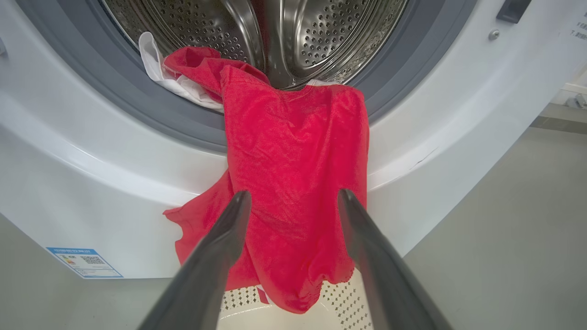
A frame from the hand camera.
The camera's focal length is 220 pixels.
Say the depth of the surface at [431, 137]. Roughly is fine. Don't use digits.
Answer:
Twenty-two centimetres
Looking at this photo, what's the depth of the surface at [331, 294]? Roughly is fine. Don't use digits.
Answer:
Thirty-seven centimetres
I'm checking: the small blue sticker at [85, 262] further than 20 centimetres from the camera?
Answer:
Yes
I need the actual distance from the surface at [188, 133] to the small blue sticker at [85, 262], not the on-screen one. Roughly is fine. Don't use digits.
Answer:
Thirty centimetres
